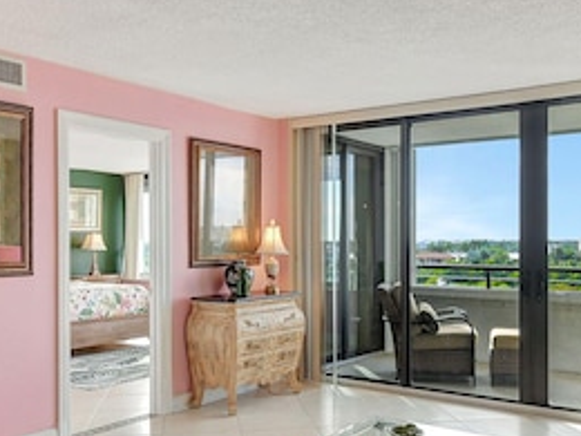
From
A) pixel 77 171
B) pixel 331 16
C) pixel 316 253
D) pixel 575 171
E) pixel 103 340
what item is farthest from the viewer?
pixel 77 171

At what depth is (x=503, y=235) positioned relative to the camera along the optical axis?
199 inches

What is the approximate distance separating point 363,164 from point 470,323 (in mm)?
1667

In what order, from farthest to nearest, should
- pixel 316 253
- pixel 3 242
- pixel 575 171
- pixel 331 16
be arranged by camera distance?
pixel 316 253 → pixel 575 171 → pixel 3 242 → pixel 331 16

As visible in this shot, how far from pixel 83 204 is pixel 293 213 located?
4.83m

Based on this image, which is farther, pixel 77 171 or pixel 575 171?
pixel 77 171

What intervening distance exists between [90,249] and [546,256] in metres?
6.89

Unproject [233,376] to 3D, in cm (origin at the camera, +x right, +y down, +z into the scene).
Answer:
(-42, 119, 491)

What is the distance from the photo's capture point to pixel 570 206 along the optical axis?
4.74 metres

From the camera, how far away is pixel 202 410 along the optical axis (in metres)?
5.07

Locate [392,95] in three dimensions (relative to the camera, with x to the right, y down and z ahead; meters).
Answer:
(0.79, -0.95, 5.07)

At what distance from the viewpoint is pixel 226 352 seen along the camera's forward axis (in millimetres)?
4934

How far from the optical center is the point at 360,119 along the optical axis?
565 cm

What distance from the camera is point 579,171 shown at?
15.5 ft

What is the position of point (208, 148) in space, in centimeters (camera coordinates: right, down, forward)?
(-65, -56, 536)

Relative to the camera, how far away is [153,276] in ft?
16.4

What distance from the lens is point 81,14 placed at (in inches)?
130

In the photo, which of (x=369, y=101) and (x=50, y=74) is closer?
(x=50, y=74)

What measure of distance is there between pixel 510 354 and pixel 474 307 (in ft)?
1.50

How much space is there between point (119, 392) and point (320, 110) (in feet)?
9.69

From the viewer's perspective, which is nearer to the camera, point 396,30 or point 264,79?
point 396,30

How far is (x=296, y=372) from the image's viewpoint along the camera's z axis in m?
5.60

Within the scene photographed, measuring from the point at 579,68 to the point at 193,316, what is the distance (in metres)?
3.29
